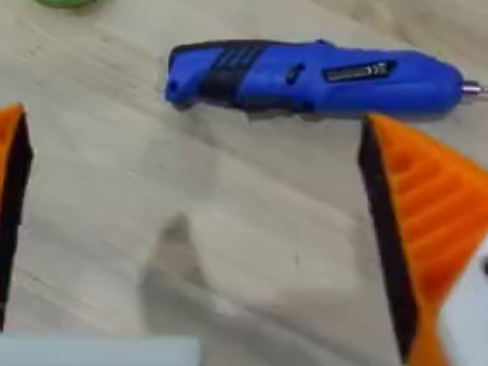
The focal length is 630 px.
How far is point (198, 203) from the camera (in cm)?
44.7
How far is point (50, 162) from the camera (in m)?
0.460
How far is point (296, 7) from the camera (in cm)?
48.2
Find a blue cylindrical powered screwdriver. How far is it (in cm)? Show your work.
Position in the image: (248, 74)
Endpoints: (167, 77), (463, 77)
Size in pixels = 463 - 167 = 296 px
Physical size ≈ 19.9 cm
Depth = focal length × physical size / size in pixels = 630 × 19.9 / 296 = 42.4 cm
